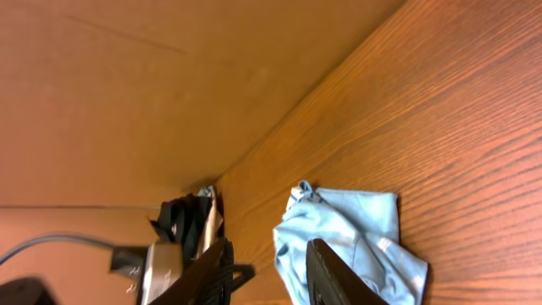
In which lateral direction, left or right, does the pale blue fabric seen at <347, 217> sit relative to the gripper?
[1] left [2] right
[2]
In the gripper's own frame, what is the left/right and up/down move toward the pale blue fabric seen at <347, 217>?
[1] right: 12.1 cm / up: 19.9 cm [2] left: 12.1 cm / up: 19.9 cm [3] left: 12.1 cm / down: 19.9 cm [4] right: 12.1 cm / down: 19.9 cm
[4]
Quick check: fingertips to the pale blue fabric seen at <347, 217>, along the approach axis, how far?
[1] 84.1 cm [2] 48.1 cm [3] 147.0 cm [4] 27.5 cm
[4]
